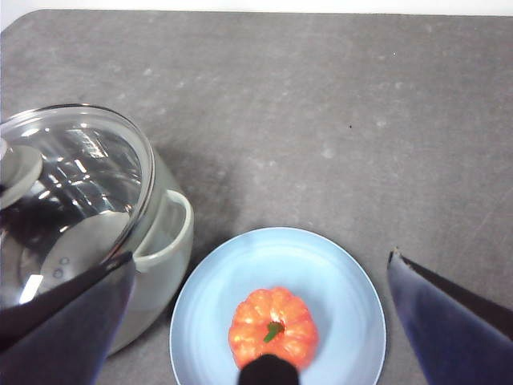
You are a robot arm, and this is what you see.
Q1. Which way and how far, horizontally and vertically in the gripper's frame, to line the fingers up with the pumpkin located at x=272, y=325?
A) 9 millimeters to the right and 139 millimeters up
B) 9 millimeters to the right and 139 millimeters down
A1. B) 9 millimeters to the right and 139 millimeters down

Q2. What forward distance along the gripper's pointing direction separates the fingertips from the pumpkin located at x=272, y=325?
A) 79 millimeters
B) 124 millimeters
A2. B) 124 millimeters

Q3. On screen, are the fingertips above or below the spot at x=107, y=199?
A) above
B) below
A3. B) below

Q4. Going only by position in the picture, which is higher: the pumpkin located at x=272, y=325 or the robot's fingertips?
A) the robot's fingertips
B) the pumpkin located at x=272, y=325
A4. A) the robot's fingertips

